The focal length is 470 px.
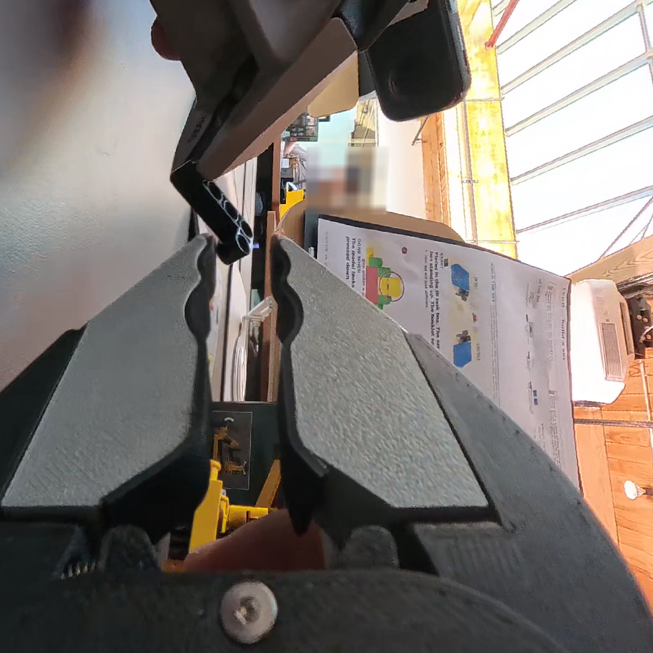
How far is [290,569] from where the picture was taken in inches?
5.50

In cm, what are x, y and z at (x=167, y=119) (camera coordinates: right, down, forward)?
(-8.1, -10.4, 21.8)

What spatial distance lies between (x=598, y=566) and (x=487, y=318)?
0.500 m

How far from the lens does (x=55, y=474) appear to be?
0.209ft

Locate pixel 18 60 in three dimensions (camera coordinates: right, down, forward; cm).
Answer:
(-7.0, -6.0, 9.2)

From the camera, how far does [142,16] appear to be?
17.1 centimetres

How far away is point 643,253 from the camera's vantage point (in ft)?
10.619

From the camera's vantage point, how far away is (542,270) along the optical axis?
669mm

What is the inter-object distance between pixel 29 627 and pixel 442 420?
6.2cm

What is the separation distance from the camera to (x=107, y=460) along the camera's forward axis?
67 mm

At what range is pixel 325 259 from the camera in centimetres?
43.8

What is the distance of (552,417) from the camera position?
65.0 centimetres

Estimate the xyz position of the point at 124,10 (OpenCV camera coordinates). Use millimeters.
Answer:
(-74, -115, 152)

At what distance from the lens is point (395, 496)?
70 mm
